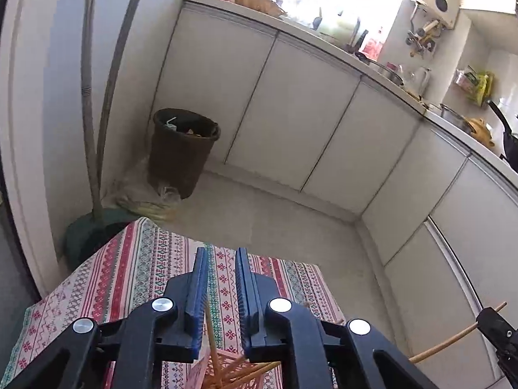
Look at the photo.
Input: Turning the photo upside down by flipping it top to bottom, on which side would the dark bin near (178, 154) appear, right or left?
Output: left
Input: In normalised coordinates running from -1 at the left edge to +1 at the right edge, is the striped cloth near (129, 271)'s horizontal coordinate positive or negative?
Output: negative
